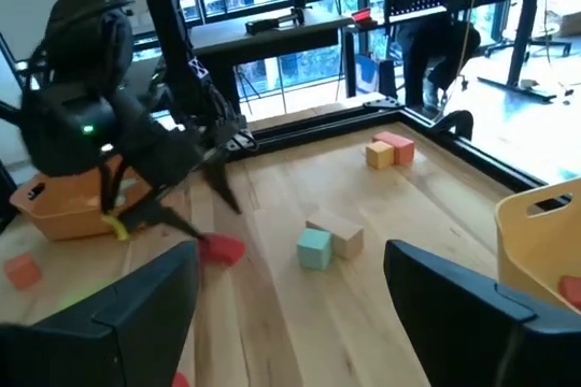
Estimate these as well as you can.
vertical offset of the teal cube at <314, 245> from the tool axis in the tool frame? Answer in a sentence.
In the gripper frame, the vertical correction needed to align with the teal cube at <314, 245> is 12.4 cm down.

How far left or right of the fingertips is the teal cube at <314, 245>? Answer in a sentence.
The lateral offset of the teal cube at <314, 245> from the gripper fingertips is 4.3 cm to the right.

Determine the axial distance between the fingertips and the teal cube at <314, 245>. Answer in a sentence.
The approach-axis offset between the TCP and the teal cube at <314, 245> is 22.9 cm.

